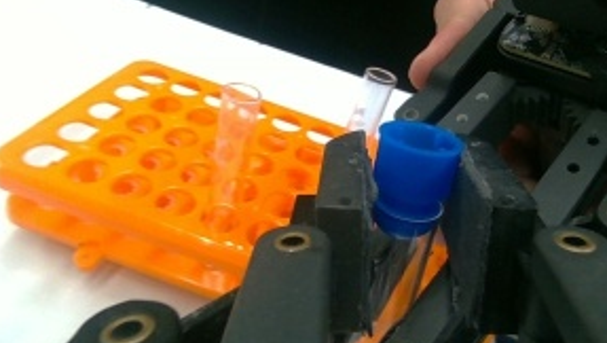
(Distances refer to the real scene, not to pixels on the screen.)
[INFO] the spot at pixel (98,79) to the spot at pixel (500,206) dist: 35.6 cm
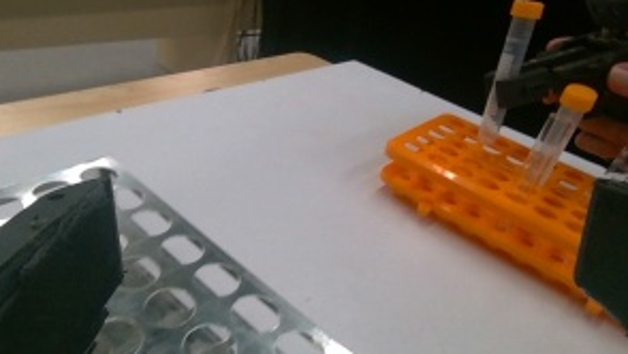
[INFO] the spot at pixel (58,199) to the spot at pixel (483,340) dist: 28.0 cm
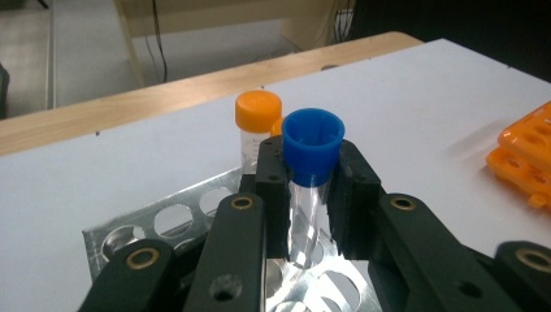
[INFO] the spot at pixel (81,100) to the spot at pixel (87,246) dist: 169.2 cm
